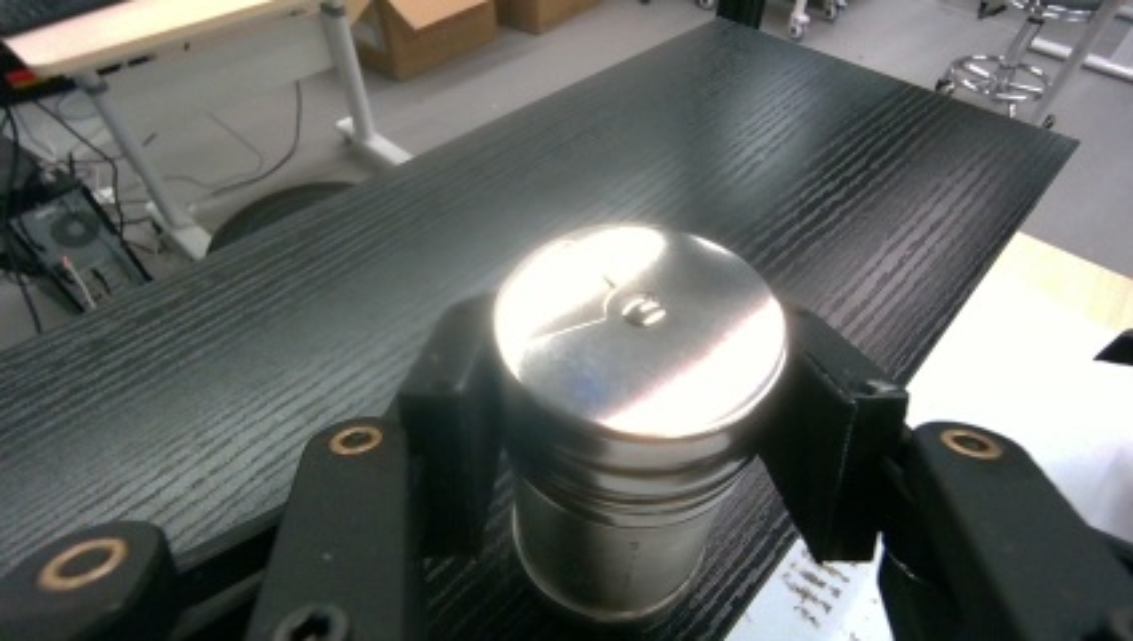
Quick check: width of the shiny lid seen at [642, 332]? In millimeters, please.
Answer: 33 millimeters
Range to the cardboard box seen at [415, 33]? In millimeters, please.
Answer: 2041 millimeters
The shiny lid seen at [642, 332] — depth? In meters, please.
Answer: 0.066 meters
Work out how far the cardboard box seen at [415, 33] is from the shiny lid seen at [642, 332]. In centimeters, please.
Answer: 229.0 centimeters
